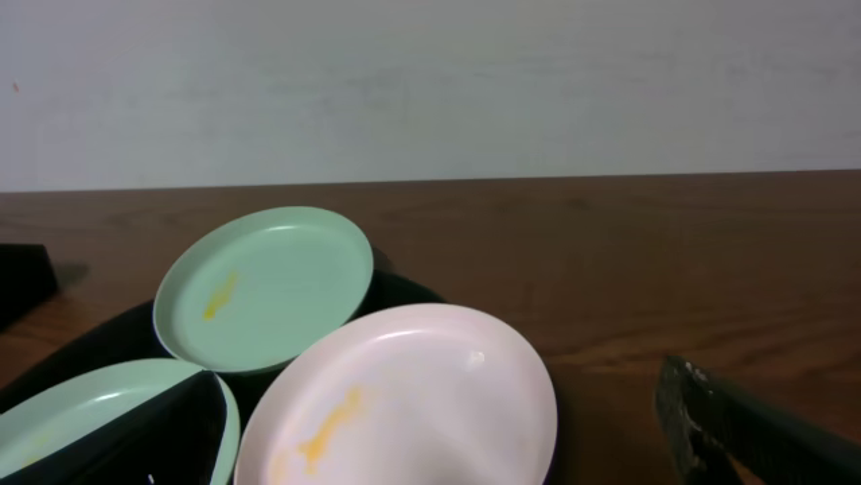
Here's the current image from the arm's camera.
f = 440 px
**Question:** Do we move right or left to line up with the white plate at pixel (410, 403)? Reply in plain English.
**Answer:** To grasp the white plate at pixel (410, 403), the jaws have to slide left.

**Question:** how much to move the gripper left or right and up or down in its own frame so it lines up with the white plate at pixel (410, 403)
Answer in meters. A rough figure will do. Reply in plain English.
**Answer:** The alignment correction needed for the white plate at pixel (410, 403) in gripper coordinates is 0.01 meters to the left and 0.14 meters down.

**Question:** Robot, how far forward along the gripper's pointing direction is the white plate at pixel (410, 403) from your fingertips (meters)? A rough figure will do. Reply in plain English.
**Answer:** Projected onto the approach axis, the distance from the fingertips to the white plate at pixel (410, 403) comes to 0.13 meters.

